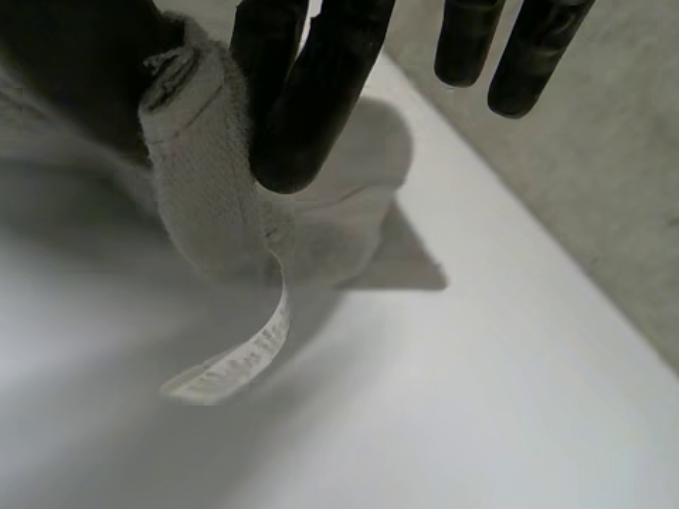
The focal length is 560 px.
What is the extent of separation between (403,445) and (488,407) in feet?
0.349

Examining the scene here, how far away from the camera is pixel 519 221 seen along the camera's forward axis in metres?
0.656

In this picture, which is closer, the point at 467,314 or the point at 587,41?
the point at 467,314

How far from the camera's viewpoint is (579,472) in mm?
442

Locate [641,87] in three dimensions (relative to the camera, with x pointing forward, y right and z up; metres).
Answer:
(0.600, 0.312, 0.174)

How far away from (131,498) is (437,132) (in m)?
0.557

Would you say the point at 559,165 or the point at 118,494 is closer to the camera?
the point at 118,494

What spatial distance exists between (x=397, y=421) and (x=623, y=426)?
27.1 cm

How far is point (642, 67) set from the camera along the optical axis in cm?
59.5

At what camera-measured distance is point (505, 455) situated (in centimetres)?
40.5

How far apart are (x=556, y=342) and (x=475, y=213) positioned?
0.503 ft

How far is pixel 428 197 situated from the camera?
566 millimetres

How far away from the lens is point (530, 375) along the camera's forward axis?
1.589ft

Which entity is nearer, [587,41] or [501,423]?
[501,423]

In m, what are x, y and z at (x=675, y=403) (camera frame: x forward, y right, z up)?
(0.603, 0.342, -0.152)

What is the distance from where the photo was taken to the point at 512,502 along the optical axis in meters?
0.382

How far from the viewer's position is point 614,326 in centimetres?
63.0
